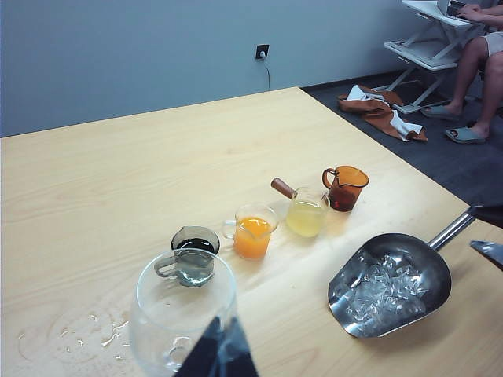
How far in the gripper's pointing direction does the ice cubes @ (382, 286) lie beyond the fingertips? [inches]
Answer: Around 11.3 in
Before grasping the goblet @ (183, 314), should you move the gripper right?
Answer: No
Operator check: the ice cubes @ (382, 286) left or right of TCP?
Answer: Right
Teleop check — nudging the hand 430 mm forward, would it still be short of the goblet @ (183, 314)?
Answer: No
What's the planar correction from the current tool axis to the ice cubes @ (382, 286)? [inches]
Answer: Right by 6.7 in; down by 10.3 in
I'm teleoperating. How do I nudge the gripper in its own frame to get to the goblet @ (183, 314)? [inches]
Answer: Left by 3.3 in; down by 10.4 in; forward by 9.4 in
